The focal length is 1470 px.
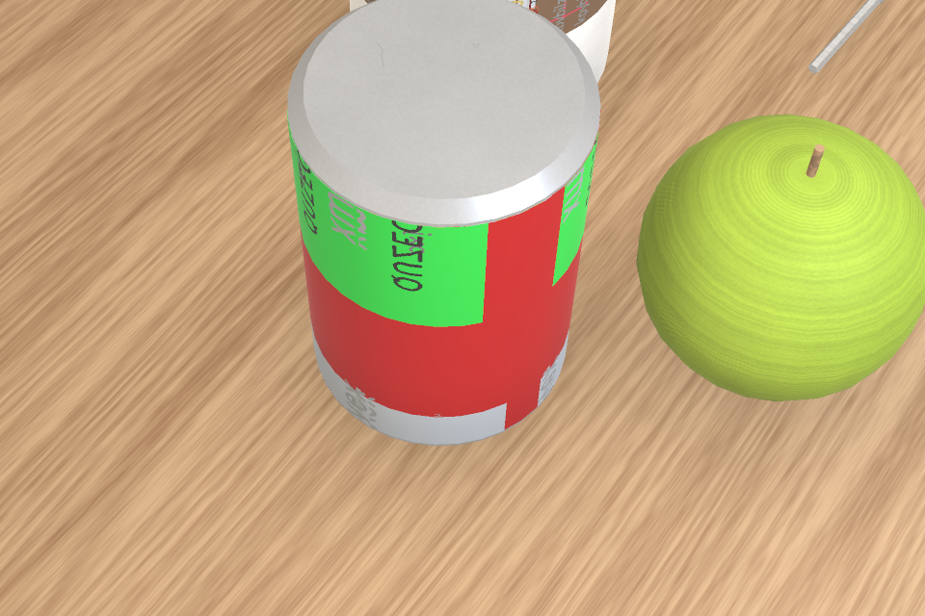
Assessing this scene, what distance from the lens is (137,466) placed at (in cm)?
40.9

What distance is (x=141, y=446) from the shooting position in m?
0.413

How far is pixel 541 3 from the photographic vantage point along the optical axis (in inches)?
17.09

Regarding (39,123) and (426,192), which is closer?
(426,192)

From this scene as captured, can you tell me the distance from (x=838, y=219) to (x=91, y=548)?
21.5 centimetres

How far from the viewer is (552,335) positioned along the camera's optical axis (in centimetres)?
39.1

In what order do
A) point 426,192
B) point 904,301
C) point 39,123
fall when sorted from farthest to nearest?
point 39,123 > point 904,301 > point 426,192

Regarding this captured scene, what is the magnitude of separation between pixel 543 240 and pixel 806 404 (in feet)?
0.400

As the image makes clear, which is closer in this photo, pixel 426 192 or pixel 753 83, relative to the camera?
pixel 426 192

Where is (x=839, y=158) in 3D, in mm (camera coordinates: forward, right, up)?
(383, 98, 39)

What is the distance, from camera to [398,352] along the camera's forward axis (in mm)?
373

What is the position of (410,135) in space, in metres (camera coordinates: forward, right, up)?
(0.335, -0.012, 0.039)

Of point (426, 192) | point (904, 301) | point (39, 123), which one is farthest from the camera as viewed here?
point (39, 123)

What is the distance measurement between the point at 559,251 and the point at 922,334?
0.469 feet

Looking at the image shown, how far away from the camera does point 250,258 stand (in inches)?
17.72

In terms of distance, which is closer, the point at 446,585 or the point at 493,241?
the point at 493,241

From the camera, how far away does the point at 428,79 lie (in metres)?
0.345

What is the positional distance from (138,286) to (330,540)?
104 mm

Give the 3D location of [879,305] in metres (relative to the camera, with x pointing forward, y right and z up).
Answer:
(0.376, 0.107, 0.001)

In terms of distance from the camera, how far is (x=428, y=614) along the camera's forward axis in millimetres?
387

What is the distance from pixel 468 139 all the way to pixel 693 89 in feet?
0.589

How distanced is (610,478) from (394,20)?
142 mm

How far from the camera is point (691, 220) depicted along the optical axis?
1.258 feet
